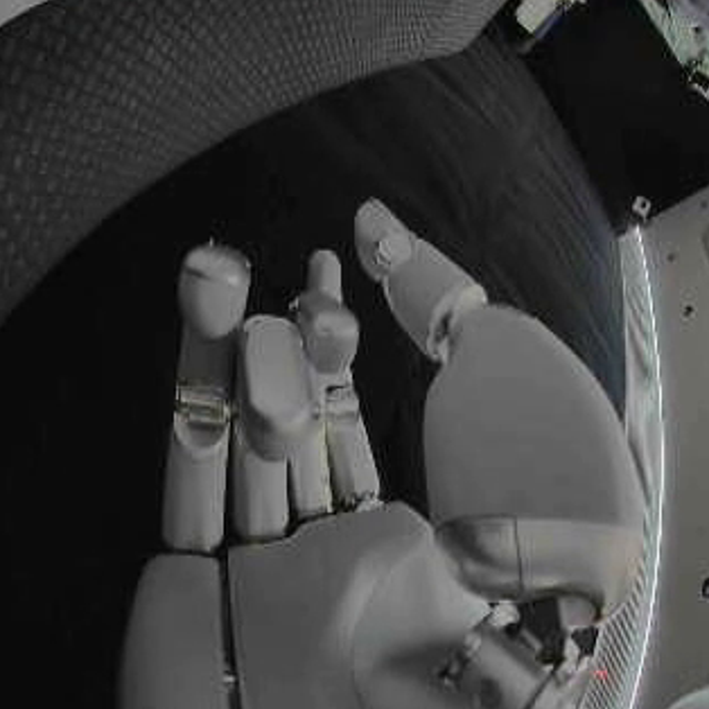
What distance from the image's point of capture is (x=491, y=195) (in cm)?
121.8

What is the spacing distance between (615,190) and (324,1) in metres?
3.11

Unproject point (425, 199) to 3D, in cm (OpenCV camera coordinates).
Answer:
(25.2, -44.5, 102.2)

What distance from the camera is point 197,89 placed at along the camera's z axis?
0.16 m

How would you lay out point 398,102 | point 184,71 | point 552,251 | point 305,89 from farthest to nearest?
1. point 552,251
2. point 398,102
3. point 305,89
4. point 184,71

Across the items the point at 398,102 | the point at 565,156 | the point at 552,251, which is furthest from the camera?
the point at 565,156

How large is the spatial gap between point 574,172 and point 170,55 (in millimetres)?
2647

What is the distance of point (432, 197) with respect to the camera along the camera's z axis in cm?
103.9

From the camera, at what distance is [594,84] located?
152.7cm

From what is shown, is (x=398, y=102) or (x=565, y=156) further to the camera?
(x=565, y=156)

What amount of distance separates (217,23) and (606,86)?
283.7cm

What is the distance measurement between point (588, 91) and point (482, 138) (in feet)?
4.83

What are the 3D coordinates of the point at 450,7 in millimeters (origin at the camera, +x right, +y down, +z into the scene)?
(138, -422, 330)

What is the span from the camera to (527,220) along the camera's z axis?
1.32 metres

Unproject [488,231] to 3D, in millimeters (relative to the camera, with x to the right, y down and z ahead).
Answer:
(560, -411, 1159)

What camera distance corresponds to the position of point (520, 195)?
133.6 centimetres

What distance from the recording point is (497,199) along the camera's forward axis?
123.6cm

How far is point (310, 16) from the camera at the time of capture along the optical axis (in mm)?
184

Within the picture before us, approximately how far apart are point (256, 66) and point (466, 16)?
471mm

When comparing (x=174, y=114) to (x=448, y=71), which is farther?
(x=448, y=71)

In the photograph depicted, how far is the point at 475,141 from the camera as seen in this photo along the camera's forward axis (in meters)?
1.25

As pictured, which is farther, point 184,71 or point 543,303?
point 543,303

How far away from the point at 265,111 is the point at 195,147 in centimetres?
8.1
